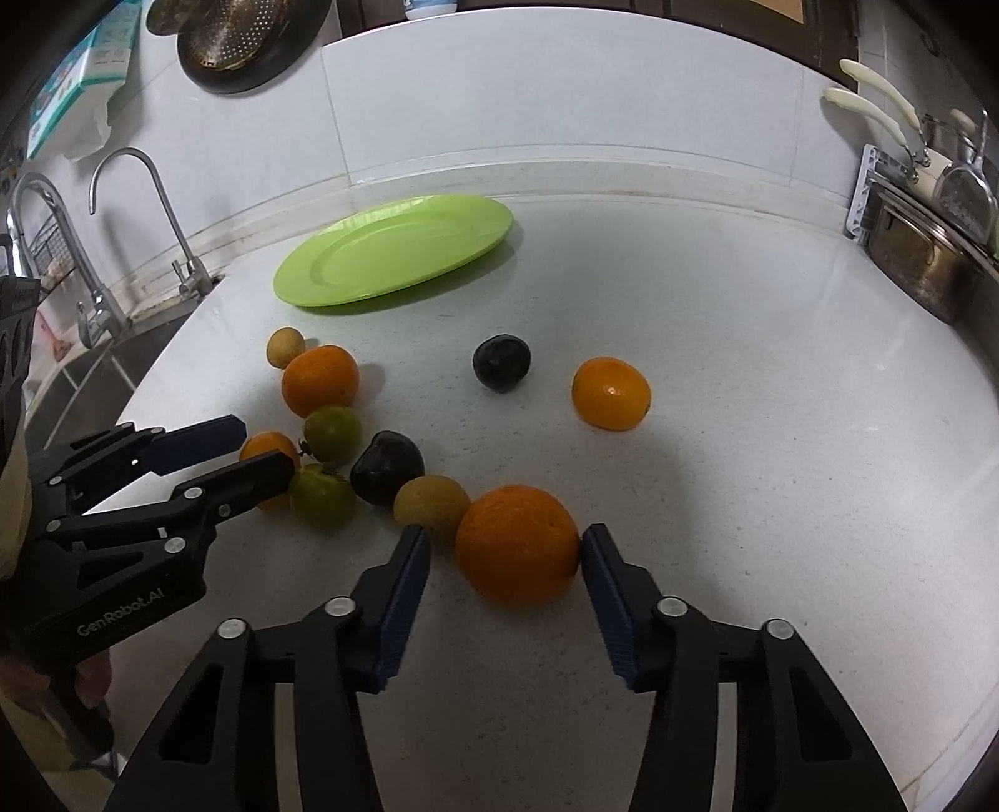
If the image's left-right axis were reversed, which side of the small orange near column 612, row 396 would the big orange near column 320, row 376 be on: left or right? Answer: right
Assuming the lens faces south, is the small orange near column 612, row 396 east or west of the big orange near column 320, row 376? Answer: west
